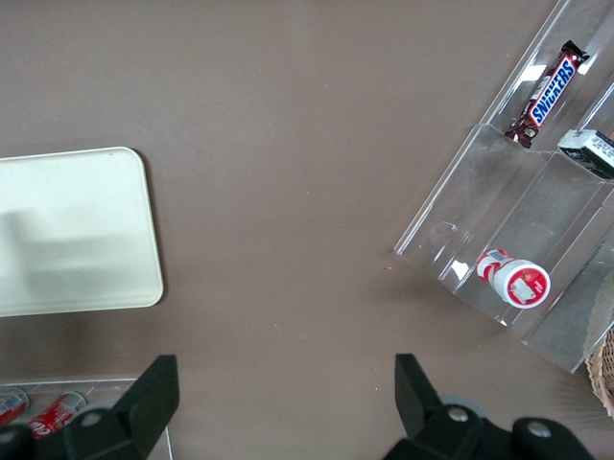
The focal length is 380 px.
The distance from the camera to the spot at pixel x=206, y=105 is 57.3 cm.
The depth of the spot at pixel x=197, y=187 is 59.6 cm.
The spot at pixel x=109, y=229 lies at roughly 61.5 cm from the camera.
Measured from the camera, the spot at pixel x=349, y=306 is 61.5 cm away.
Relative to the camera, the spot at pixel x=361, y=253 sits at a depth of 60.0 cm.
The distance separating the spot at pixel x=206, y=105 and the spot at pixel x=361, y=253 is roughly 32.6 cm.
The range from the camera to the spot at pixel x=130, y=266 is 62.3 cm.
